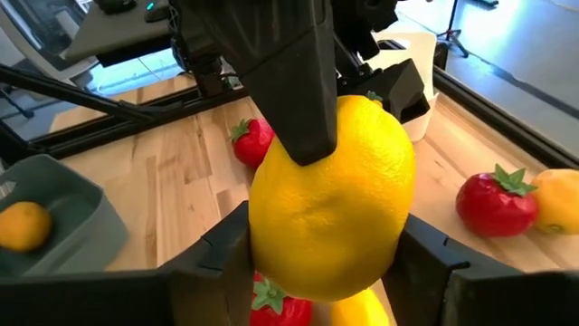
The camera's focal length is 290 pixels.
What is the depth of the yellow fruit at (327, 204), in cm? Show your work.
Real size ≈ 5.8 cm
Endpoints: (296, 296), (365, 97)
Apparent size = √((365 − 296)² + (296 − 97)²) = 211 px
Depth = focal length × real size / apparent size = 290 × 5.8 / 211 = 8.0 cm
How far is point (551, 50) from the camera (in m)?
2.003
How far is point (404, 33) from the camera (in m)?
0.502
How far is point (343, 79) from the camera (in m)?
0.160
